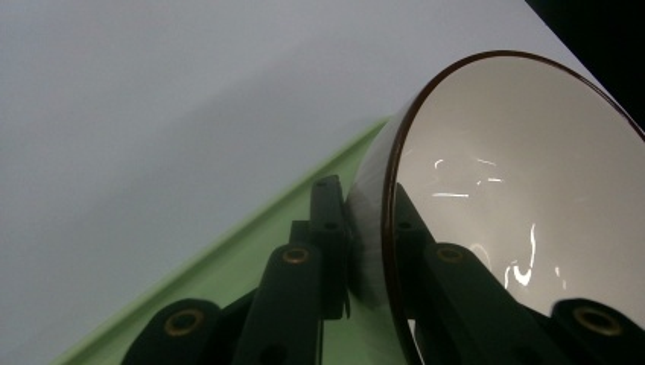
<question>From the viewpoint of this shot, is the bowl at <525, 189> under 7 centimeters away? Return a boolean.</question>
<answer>false</answer>
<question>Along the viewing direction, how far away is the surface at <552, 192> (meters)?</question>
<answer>0.144 meters or so.</answer>
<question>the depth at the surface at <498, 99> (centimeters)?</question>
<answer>The camera is 12.1 centimeters from the surface at <498, 99>.</answer>
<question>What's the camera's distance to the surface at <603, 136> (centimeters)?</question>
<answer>12.2 centimeters or so.</answer>
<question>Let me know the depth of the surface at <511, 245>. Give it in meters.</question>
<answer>I'd say 0.157 meters.</answer>
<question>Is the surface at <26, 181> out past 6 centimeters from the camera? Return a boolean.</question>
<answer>true</answer>
